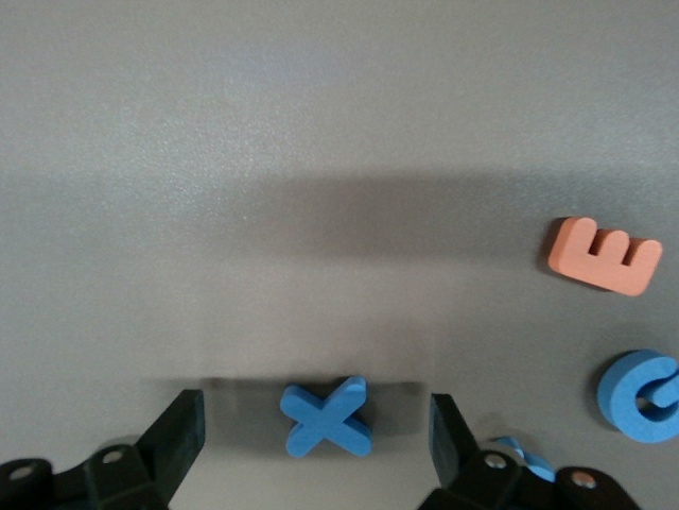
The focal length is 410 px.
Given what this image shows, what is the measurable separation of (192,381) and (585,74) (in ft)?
0.58

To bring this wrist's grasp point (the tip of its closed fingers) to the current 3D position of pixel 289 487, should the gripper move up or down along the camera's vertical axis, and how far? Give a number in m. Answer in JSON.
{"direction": "down", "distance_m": 0.029}

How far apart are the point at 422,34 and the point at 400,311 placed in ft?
0.31

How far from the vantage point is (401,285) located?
0.15m

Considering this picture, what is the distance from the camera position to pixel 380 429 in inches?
6.27

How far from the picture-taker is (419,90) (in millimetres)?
138

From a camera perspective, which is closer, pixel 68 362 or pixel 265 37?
pixel 265 37

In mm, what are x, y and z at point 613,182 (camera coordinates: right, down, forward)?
(94, -27, 142)

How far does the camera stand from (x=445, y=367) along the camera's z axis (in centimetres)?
15.4

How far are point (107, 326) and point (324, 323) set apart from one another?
82 millimetres

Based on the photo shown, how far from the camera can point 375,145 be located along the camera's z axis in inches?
5.56

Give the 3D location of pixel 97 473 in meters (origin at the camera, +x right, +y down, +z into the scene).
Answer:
(-0.060, 0.052, 0.100)

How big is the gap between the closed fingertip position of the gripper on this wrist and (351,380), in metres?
0.03

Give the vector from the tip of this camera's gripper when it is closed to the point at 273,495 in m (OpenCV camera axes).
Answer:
(-0.018, 0.033, 0.000)

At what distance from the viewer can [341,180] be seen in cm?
14.3

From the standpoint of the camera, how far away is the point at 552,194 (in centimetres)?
14.3

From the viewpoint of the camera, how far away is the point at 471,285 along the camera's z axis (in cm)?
14.9

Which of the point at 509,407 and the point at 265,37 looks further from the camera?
the point at 509,407

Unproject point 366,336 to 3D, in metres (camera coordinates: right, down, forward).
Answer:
(0.009, 0.028, 0.153)

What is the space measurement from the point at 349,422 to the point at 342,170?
0.303 ft

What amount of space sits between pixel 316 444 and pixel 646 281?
0.437 ft

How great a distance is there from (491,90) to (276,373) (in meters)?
0.13

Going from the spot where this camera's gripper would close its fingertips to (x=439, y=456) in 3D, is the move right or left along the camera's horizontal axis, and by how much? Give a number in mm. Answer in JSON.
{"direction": "right", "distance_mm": 42}

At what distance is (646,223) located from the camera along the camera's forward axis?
14.4cm
